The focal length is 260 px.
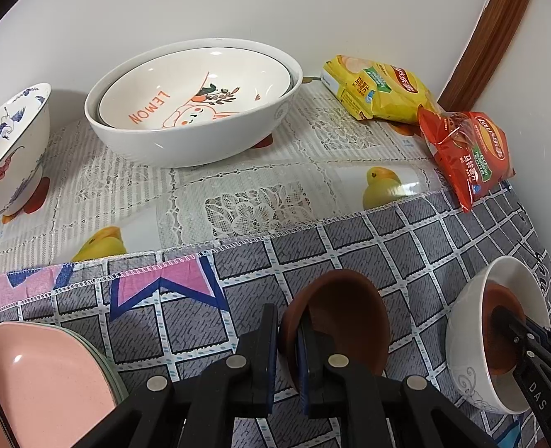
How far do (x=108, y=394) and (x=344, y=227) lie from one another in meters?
0.19

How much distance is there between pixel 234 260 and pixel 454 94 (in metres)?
0.58

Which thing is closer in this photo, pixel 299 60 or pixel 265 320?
pixel 265 320

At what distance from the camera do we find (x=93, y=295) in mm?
135

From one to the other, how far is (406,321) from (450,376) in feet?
0.21

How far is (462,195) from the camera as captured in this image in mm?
211

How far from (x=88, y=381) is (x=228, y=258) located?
119 mm

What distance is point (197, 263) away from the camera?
0.531ft

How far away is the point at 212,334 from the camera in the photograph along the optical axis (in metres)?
0.14

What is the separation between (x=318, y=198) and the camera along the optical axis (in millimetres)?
200

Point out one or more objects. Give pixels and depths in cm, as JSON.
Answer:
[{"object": "small brown bowl", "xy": [343, 320], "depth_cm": 13.1}]

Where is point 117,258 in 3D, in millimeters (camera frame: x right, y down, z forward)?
(-109, 21, 151)

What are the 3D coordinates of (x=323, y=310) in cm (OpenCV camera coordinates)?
(2.6, 4.6, 13.0)

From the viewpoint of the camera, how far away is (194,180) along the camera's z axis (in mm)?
199

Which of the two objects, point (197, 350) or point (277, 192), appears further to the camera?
point (277, 192)

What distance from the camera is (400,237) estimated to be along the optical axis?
7.66 inches

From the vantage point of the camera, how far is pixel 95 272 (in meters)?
0.14

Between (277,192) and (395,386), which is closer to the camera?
(395,386)
